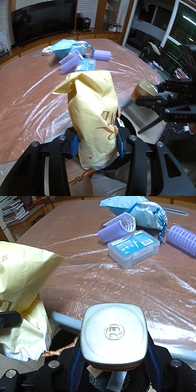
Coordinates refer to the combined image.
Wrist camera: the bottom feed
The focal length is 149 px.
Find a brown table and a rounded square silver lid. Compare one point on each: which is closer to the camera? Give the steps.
Brown table: at (171, 287), depth ≈ 21.4 cm
Rounded square silver lid: at (114, 331), depth ≈ 9.7 cm
Comparison: 9.7 < 21.4
Closer: rounded square silver lid
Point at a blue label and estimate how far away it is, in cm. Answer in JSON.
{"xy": [134, 247], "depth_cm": 22.9}
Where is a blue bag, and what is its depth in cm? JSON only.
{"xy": [137, 208], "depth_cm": 24.5}
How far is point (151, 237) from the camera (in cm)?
24.3
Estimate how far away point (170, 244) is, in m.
0.269
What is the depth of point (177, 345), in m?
0.167
